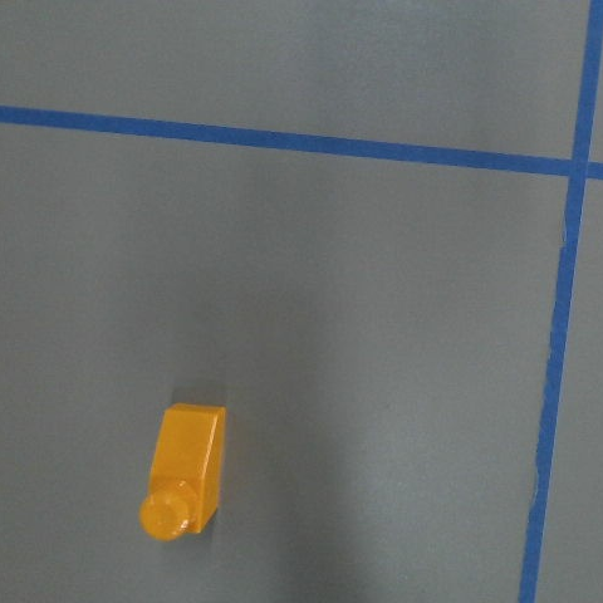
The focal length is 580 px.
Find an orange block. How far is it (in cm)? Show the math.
Pixel: (179, 505)
Opposite edges: (175, 537), (190, 405)
Size in pixels = √((190 - 175)² + (537 - 405)²) = 133 px
True size ≈ 7.3 cm
Distance = focal length × true size / size in pixels = 580 × 7.3 / 133 = 31.8 cm
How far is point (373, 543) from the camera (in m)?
0.359
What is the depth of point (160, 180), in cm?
35.1
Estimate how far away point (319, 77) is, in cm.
34.6
